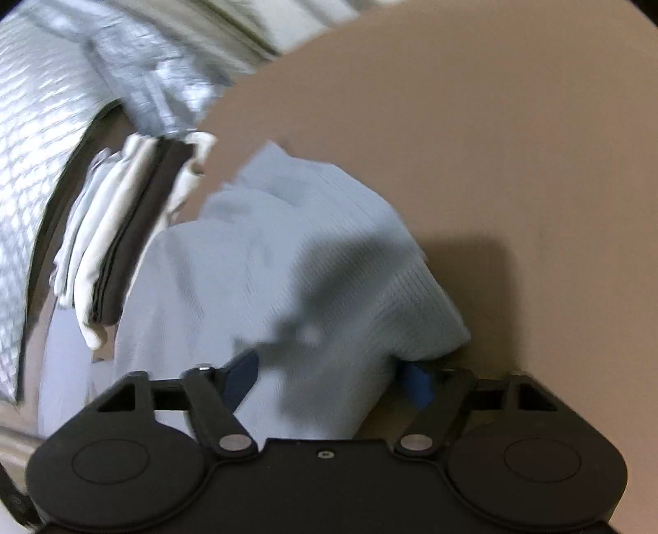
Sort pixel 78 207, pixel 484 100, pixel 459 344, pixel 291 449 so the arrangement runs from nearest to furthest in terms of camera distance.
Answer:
pixel 291 449 → pixel 459 344 → pixel 484 100 → pixel 78 207

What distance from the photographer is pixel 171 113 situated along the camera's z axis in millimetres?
891

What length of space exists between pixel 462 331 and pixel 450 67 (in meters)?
0.187

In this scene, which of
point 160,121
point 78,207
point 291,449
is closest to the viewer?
point 291,449

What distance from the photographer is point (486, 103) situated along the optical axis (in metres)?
0.137

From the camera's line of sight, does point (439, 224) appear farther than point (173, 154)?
No

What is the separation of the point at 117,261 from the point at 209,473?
1.648ft

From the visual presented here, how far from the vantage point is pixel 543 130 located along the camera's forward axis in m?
0.108

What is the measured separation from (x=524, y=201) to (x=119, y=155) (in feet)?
1.755

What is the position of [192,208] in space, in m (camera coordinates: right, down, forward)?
(-0.181, -0.103, 0.397)

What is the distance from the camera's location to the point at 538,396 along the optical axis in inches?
2.66

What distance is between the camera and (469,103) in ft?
0.476

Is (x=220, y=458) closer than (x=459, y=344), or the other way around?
(x=220, y=458)

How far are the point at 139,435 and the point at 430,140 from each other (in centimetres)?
18.3

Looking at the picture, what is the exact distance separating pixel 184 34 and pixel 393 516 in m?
1.264

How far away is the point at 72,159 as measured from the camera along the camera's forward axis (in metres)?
0.661

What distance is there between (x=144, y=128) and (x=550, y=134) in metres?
1.192

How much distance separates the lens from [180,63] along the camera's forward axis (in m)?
0.815

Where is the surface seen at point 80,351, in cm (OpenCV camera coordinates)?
(-93.9, 26.8, 90.7)

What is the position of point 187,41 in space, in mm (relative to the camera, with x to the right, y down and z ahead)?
(-486, -865, 774)

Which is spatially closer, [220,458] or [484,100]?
[220,458]

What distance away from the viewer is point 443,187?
138mm

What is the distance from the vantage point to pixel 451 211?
13.1 centimetres
